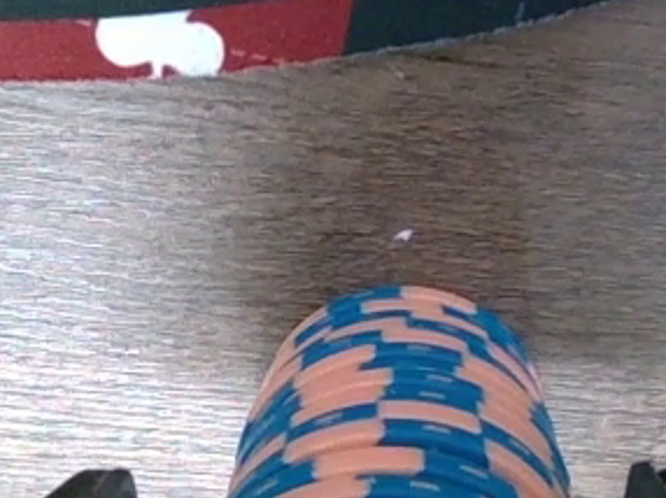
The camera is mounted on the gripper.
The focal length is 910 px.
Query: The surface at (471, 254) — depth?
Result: Approximately 12.2 centimetres.
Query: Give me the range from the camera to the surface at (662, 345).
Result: Approximately 12.5 centimetres.
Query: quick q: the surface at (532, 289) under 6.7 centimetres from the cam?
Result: No.
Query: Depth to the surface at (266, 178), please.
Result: Approximately 11.9 centimetres.
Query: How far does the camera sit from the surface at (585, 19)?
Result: Approximately 11.0 centimetres.
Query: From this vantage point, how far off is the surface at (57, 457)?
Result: Approximately 13.6 centimetres.
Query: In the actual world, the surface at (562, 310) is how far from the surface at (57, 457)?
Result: Approximately 7.6 centimetres.
